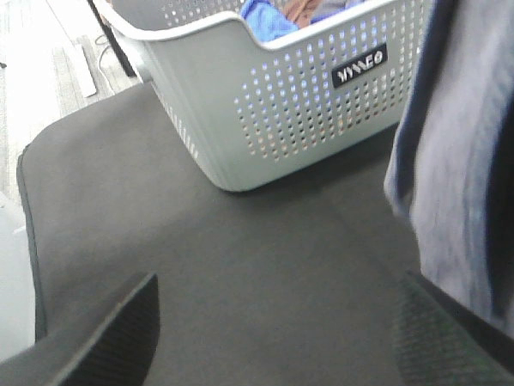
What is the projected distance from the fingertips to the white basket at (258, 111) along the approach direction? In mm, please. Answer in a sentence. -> The remaining forward travel before the fingers are even with the white basket at (258, 111) is 277 mm.
